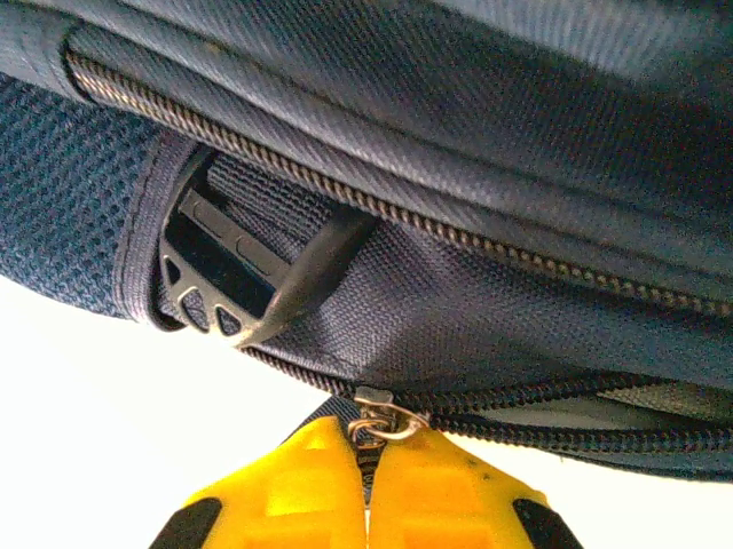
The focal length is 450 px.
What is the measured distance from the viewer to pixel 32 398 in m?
0.165

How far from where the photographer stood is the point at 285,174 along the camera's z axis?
0.069 metres

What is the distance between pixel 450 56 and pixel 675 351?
2.12 inches

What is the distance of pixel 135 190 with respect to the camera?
0.085 metres

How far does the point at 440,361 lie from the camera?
7.9cm

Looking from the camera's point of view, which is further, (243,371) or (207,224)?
(243,371)

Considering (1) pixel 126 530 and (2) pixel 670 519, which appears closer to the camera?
(2) pixel 670 519

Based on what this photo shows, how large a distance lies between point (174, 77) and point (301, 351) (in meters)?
0.052

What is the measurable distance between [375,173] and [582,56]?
0.105ft

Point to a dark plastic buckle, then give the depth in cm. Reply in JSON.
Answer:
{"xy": [218, 275], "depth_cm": 8.3}

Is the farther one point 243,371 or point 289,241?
point 243,371

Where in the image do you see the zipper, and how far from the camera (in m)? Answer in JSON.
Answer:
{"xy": [596, 439], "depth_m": 0.079}

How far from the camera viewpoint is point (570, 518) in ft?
0.413

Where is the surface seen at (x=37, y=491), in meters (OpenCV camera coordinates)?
(-0.122, 0.079, 0.165)

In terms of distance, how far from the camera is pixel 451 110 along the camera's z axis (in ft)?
0.204

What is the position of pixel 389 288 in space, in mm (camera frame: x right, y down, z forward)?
(4, 2, 75)

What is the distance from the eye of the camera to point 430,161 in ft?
0.206

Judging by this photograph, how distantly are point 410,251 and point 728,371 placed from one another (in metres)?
0.049

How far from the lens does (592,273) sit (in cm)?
6.3
